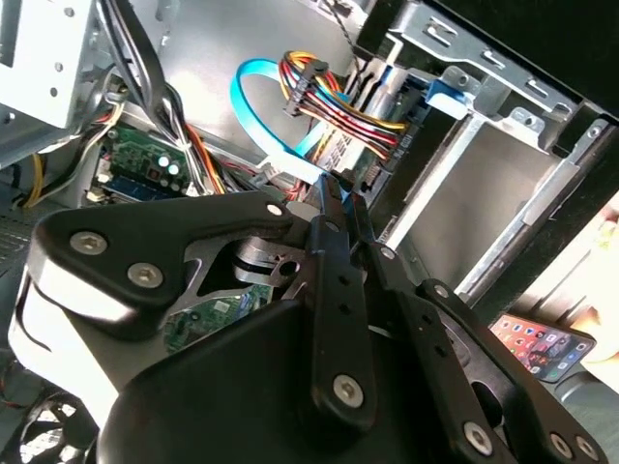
**Question:** the camera and pixel (370, 357) less than 4 cm apart?
a. Yes
b. No
**Answer:** b

**Question:** Is pixel (149, 43) farther from the camera than pixel (336, 285)?
a. Yes
b. No
**Answer:** a

**Question:** Which of pixel (348, 292) or pixel (105, 330) is the shorter distance from the camera?
a. pixel (348, 292)
b. pixel (105, 330)
**Answer:** b

**Question:** Quick one: depth of pixel (333, 354)?
a. 7.0 cm
b. 28.9 cm
c. 11.2 cm
d. 18.0 cm
**Answer:** a

**Question:** Camera-to-pixel (355, 343) range?
a. 4.2 cm
b. 2.3 cm
c. 7.5 cm
d. 1.3 cm
**Answer:** c

